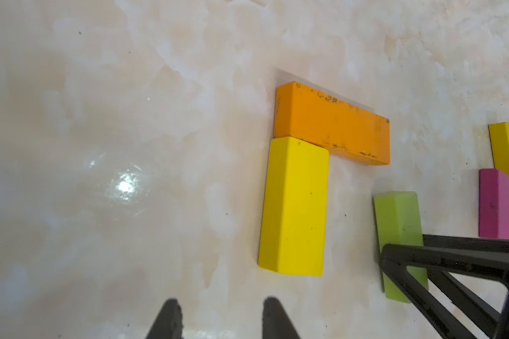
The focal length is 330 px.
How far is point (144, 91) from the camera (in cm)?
14.0
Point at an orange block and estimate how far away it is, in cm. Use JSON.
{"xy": [315, 117], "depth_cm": 17.5}
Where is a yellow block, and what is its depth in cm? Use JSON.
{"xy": [298, 162], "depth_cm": 16.3}
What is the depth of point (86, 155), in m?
0.124
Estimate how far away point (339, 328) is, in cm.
18.6
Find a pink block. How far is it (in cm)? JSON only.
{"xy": [495, 181], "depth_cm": 29.7}
